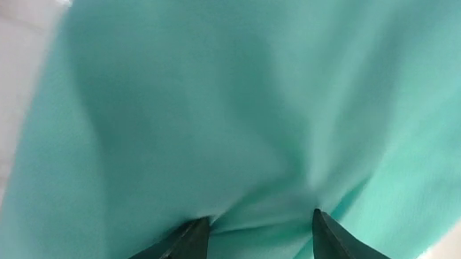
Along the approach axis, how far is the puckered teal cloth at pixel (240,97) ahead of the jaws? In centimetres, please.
2.3 cm along the approach axis.
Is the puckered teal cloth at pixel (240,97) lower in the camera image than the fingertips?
No.
